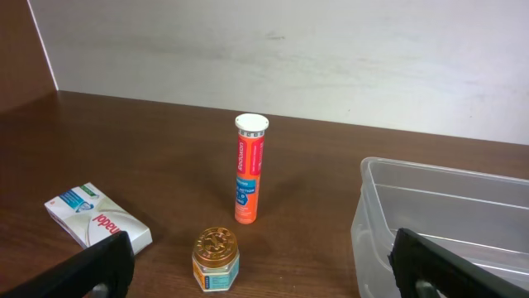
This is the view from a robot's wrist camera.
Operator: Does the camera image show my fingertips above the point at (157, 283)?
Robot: Yes.
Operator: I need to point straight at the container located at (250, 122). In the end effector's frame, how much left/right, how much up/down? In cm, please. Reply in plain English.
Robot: You'd move 1.5 cm left and 2.5 cm down.
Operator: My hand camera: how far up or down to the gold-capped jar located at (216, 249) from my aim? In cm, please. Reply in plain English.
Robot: You need 11.2 cm down.
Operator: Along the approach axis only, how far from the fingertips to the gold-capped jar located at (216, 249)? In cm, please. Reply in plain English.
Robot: 10.4 cm more.
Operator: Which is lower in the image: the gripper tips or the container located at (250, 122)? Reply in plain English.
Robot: The gripper tips are lower in the image.
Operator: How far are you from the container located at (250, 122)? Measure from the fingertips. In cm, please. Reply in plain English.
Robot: 19.3 cm from the fingertips.
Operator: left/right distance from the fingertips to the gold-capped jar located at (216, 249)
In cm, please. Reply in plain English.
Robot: Looks like 4.3 cm left.
